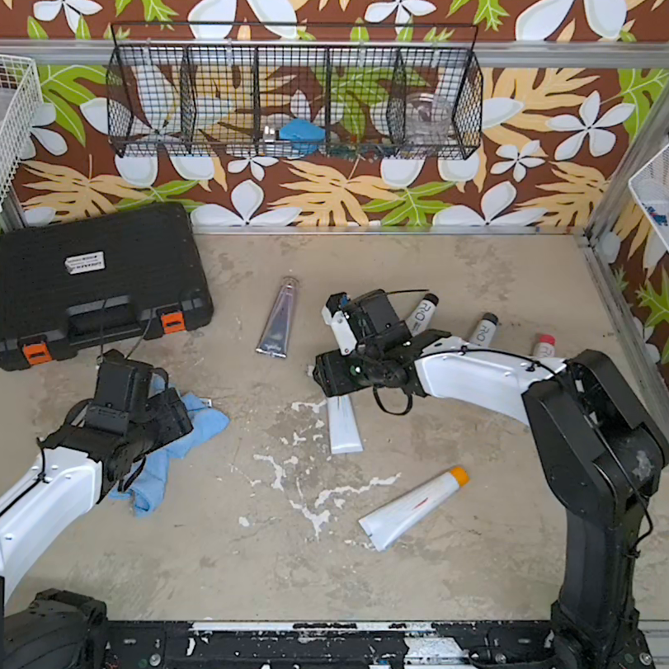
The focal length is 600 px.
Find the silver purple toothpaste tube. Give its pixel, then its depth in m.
(273, 342), 1.057 m
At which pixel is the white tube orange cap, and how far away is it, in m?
(383, 522), 0.863 m
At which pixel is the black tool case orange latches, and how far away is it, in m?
(76, 283), 1.070 m
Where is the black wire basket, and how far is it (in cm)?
(239, 89), 100.4 cm
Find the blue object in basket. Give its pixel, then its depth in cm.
(306, 135), 96.7 cm
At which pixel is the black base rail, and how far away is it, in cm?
(517, 656), 75.8 cm
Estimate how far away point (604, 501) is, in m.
0.509
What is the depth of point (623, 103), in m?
1.045
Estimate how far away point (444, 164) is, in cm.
115.8
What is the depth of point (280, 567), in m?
0.834
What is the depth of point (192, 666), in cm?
75.7
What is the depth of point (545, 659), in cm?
75.4
